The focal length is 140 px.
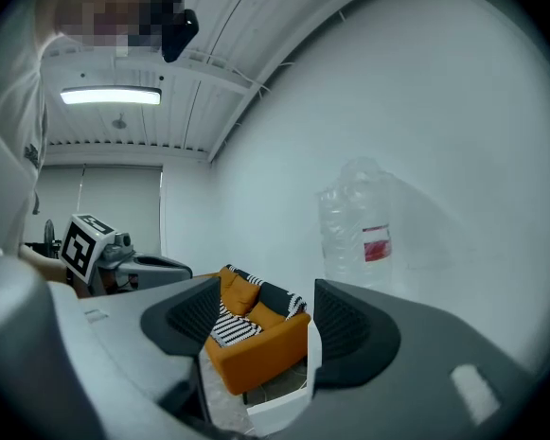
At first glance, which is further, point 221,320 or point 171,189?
point 171,189

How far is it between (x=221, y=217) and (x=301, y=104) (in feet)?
6.739

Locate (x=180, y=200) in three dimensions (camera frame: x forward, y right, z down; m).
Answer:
(2.451, -1.847, -0.368)

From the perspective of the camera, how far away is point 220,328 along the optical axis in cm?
100.7

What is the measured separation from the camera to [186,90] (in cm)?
119.6

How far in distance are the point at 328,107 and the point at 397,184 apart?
67.2 centimetres

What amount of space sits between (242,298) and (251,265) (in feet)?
1.343

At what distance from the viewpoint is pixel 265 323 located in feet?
3.285

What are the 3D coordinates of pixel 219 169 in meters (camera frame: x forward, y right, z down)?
(2.601, -1.103, -0.987)

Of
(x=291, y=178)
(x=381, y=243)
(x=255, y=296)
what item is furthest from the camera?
(x=255, y=296)

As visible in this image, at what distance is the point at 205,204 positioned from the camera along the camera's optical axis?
2719 mm

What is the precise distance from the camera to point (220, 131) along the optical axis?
218.5 centimetres

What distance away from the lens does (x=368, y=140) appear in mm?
627

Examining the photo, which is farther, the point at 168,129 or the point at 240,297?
the point at 168,129

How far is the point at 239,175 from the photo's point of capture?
183.4 centimetres

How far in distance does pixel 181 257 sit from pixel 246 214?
1.724 m

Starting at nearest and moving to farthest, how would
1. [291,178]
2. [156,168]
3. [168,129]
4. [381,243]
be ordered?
[381,243] < [291,178] < [168,129] < [156,168]

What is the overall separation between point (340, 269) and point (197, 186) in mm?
2988

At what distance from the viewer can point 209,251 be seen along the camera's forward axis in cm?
264.0

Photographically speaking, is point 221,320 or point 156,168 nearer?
point 221,320

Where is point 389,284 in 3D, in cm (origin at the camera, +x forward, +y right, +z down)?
(40.9, 39.9, 22.9)

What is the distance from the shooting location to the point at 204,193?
272.8cm

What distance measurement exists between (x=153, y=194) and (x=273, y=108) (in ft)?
9.013
